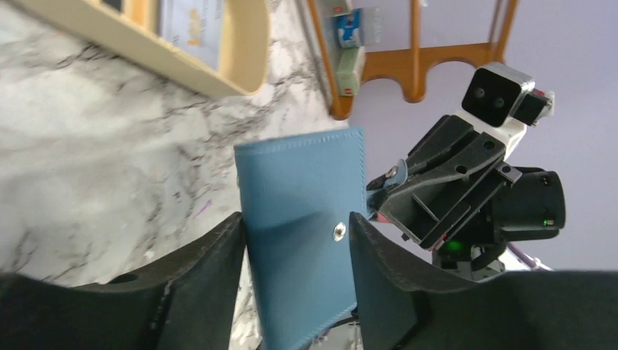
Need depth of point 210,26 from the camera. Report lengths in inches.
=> It's roughly 9.5 inches from the lens.
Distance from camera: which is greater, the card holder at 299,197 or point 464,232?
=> point 464,232
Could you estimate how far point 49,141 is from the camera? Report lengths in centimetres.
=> I'd estimate 15.2 centimetres.
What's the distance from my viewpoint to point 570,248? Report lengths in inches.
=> Depth: 26.9 inches.
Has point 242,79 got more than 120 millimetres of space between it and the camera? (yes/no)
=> yes
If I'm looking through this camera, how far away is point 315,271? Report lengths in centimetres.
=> Somewhere near 15.7 centimetres.
